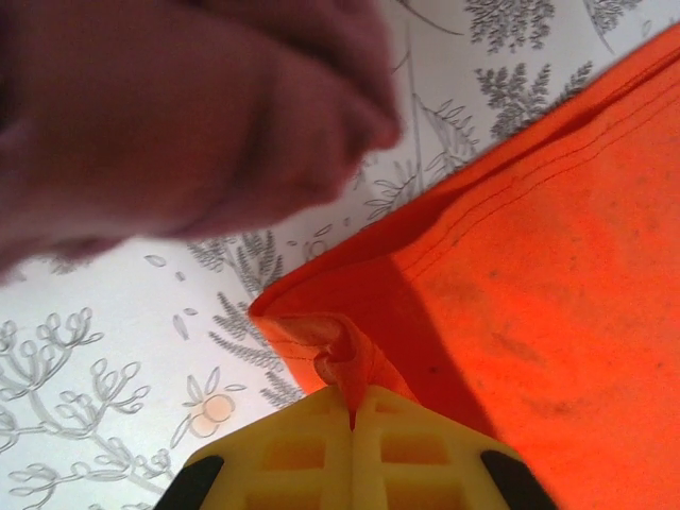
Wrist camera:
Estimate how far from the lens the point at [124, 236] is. approx. 128 mm
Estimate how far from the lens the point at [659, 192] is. approx. 188 mm
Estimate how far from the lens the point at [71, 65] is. approx. 101 mm
